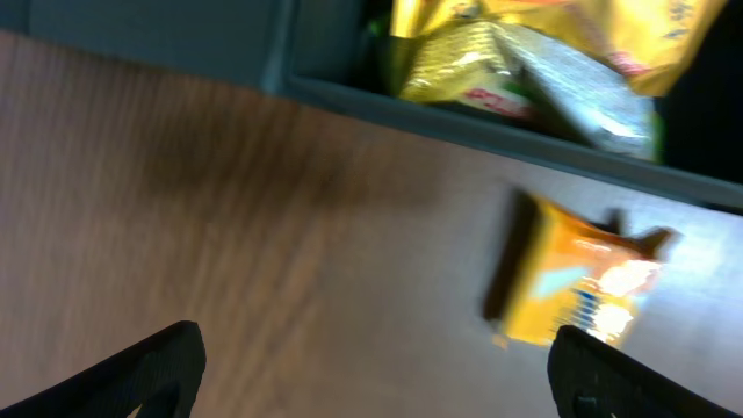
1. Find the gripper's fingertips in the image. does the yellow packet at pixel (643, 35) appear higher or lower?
higher
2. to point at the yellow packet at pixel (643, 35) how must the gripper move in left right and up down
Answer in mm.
94 right, 69 up
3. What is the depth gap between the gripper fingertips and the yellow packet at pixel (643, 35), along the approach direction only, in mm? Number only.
73
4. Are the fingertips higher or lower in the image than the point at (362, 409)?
higher
